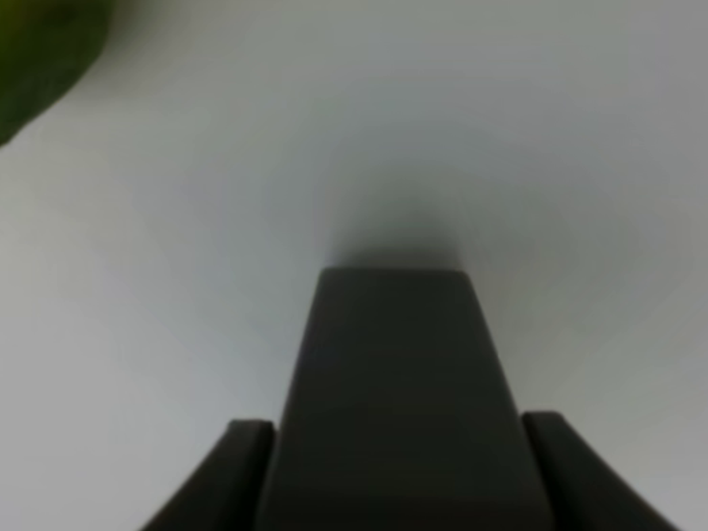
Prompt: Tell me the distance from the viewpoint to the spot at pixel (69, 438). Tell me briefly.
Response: The spot at pixel (69, 438) sits about 19.7 cm away.

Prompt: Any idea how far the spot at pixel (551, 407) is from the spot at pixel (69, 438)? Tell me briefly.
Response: It comes to 11.5 cm.

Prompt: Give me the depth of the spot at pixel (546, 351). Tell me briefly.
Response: Depth: 19.0 cm.

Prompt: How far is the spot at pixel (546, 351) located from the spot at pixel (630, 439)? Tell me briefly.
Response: Close to 3.0 cm.

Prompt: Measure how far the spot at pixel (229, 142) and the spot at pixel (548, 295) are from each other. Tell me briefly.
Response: It comes to 8.0 cm.

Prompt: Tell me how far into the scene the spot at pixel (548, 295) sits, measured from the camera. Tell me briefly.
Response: Its depth is about 18.6 cm.

